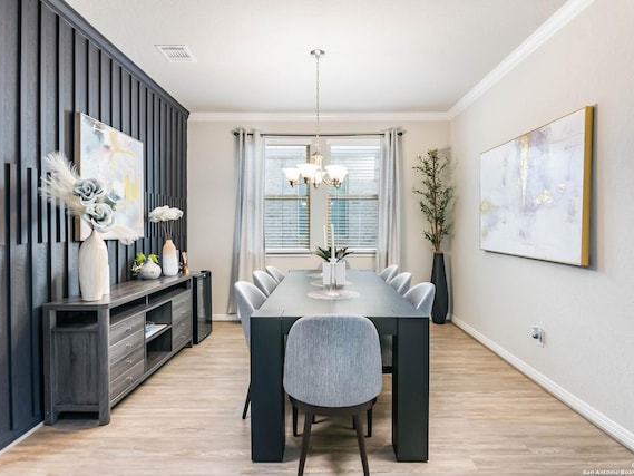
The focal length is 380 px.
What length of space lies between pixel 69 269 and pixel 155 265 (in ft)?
3.19

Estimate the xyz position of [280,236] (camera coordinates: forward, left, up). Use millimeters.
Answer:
(5202, 498, 14)

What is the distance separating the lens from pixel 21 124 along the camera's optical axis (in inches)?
88.4

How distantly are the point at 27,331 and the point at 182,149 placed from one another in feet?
10.1

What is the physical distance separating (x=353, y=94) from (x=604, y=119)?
2.54 metres

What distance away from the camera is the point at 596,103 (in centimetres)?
234

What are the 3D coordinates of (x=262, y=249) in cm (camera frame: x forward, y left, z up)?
(500, 71, -15)

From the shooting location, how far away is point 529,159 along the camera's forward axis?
3015 millimetres

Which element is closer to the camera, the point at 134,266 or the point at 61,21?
the point at 61,21

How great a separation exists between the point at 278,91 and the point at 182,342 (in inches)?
110

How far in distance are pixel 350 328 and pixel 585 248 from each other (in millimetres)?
1707

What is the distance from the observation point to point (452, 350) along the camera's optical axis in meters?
3.81

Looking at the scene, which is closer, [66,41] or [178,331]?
[66,41]

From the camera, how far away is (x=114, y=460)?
204 cm

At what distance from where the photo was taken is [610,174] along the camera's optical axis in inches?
87.8

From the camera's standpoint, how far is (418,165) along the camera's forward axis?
16.6ft

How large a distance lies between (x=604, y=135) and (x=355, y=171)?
314 centimetres

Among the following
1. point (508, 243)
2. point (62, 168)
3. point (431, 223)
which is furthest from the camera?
point (431, 223)

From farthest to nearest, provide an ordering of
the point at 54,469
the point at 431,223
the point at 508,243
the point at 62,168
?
the point at 431,223
the point at 508,243
the point at 62,168
the point at 54,469

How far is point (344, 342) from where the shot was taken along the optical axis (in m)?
1.72

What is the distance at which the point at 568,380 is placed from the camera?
2592mm

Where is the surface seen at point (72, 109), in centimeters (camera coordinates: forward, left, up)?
(274, 173, 91)
